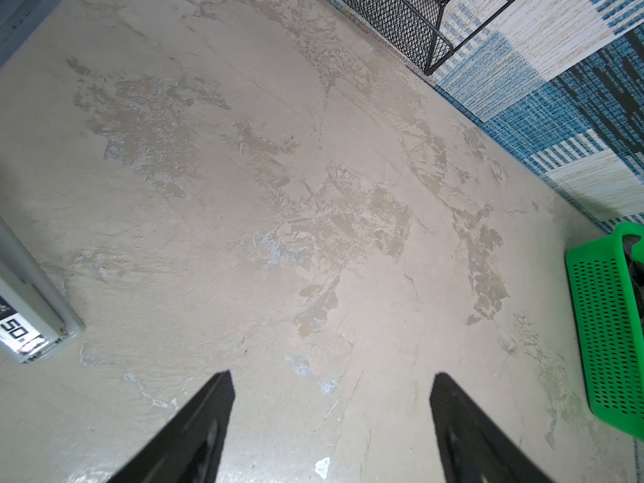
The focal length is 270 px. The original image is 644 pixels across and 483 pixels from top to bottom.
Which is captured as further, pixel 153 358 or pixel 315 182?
pixel 315 182

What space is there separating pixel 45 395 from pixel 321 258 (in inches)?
9.57

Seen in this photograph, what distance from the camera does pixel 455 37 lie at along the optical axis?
0.41 metres

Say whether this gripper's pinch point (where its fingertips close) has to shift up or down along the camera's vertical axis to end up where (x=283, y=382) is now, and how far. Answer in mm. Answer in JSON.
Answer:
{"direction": "down", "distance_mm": 84}

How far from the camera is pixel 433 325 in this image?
14.59 inches

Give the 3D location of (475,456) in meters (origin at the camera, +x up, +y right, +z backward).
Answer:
(-0.055, 0.042, -0.073)

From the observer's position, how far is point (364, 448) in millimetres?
301

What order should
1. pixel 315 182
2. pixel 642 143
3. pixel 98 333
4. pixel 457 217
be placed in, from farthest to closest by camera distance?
pixel 642 143 > pixel 457 217 > pixel 315 182 > pixel 98 333

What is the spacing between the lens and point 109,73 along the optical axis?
10.00 inches

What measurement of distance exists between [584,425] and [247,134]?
2.401ft

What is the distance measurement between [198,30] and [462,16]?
1.194 ft

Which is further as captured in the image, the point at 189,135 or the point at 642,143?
the point at 642,143

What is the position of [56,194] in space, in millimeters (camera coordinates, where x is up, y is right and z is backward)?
(36, -214, -225)

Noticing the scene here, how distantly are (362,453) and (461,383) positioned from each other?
6.75 inches

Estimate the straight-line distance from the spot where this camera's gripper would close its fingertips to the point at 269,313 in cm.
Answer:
19.4

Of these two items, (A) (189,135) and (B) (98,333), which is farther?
(A) (189,135)

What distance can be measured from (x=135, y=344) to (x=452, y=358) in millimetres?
374

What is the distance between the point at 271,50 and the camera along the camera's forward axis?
13.04 inches

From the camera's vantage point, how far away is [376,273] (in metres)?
0.34

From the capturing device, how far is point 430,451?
33.7 centimetres

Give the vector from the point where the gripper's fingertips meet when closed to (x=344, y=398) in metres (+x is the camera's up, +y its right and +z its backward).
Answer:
(-0.112, 0.023, -0.205)

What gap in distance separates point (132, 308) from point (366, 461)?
278mm

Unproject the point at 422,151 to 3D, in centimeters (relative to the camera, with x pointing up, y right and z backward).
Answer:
(13.3, 15.9, -41.7)

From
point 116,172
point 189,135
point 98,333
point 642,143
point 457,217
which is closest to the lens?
point 98,333

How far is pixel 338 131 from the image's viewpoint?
354 millimetres

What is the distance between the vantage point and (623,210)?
0.62m

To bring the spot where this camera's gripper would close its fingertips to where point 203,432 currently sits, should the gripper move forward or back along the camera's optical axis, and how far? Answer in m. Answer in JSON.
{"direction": "back", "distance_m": 0.024}
